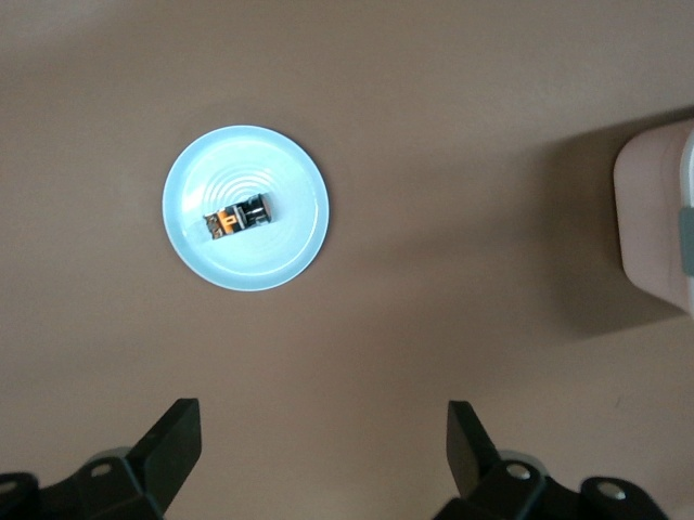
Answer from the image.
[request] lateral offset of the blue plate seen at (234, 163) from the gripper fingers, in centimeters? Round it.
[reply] 12 centimeters to the left
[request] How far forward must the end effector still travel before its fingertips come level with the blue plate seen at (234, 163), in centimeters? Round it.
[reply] 32 centimeters
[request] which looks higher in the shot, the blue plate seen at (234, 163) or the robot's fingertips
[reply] the blue plate seen at (234, 163)
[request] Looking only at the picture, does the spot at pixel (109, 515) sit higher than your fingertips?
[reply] no
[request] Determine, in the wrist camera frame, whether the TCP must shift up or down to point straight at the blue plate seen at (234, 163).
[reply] up
